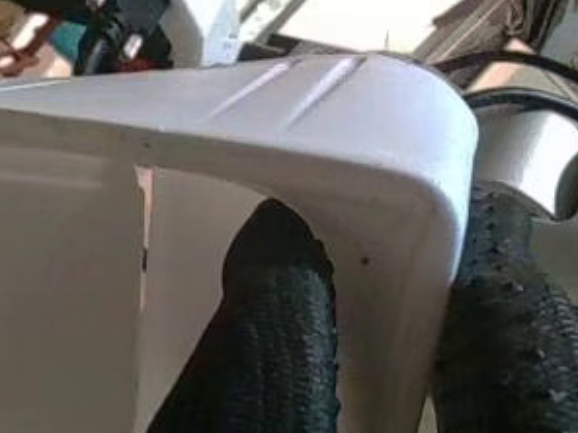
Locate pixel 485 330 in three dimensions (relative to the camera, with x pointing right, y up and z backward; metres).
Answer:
(0.017, -0.010, -0.070)

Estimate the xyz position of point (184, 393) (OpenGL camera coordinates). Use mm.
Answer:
(-9, -15, -66)

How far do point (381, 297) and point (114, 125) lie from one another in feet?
0.124

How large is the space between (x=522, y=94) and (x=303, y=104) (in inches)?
7.97

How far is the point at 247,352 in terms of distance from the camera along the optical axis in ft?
0.219

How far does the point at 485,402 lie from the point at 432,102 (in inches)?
1.79

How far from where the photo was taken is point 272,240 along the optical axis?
3.27 inches

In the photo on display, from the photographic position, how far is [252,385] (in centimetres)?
6.4

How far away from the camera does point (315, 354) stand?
0.222ft

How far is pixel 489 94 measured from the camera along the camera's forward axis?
28.5 centimetres

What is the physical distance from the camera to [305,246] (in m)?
0.082

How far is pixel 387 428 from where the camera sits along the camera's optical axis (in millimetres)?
92

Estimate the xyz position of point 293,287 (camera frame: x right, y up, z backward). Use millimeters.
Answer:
(0, -7, -75)

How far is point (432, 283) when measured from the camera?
8.2 centimetres

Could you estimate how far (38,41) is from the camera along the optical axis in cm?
112.9
